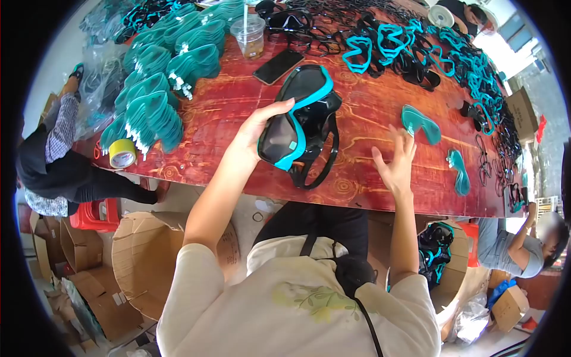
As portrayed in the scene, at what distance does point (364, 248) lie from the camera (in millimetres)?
521

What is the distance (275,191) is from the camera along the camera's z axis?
1.334 feet

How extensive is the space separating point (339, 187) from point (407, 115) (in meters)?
0.293

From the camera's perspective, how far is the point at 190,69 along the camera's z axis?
1.243ft

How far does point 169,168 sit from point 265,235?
35.0 centimetres

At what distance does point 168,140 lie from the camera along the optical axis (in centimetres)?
38.7

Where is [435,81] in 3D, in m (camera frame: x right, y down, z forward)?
(0.506, -0.366, 0.438)

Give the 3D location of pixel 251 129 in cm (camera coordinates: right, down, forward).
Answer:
(-6.5, -7.8, 25.4)

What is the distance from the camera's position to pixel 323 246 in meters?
0.448

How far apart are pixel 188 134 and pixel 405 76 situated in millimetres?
698

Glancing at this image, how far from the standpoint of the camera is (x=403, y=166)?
13.13 inches

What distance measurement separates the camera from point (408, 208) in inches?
13.39

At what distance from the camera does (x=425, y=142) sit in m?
0.442

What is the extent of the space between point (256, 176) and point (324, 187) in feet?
0.512

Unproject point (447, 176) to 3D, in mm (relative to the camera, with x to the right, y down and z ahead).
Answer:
(483, -20, 436)

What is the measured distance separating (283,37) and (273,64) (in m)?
0.111

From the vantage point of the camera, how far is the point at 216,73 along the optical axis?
42.1 cm

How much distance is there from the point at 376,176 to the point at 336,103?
0.822 ft
